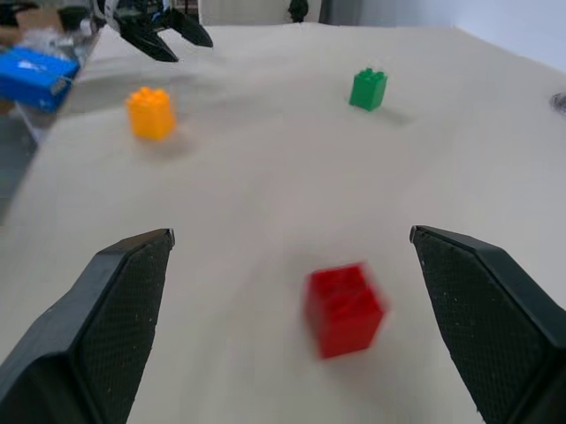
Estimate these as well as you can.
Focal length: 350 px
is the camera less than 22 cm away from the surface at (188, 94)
No
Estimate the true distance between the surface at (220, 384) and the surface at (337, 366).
Estimated: 59 mm.
